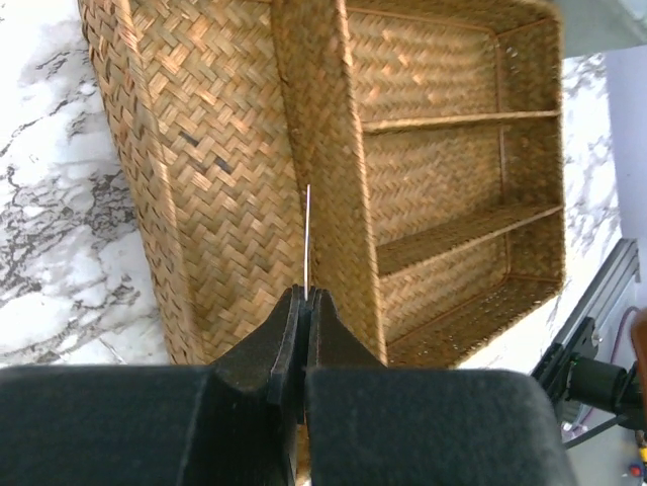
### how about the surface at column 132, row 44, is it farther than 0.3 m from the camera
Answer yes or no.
No

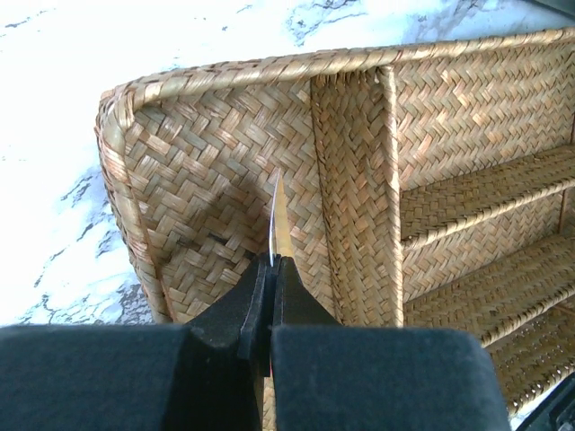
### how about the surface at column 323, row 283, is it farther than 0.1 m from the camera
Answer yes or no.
Yes

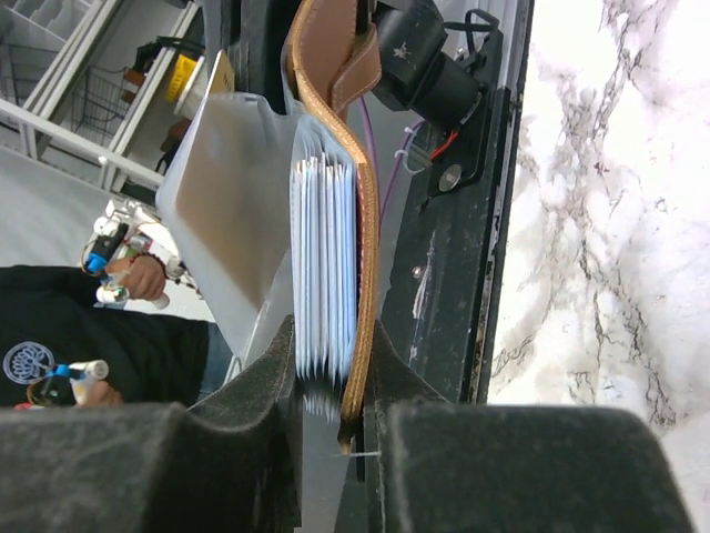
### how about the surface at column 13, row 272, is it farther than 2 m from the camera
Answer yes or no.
No

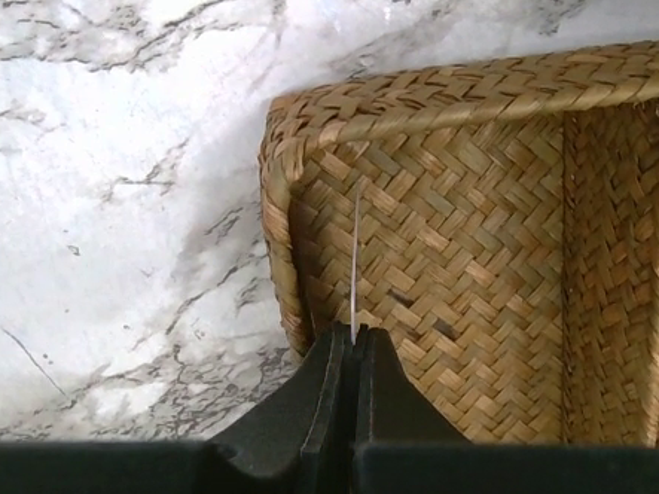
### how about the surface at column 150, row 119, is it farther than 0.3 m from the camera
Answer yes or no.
No

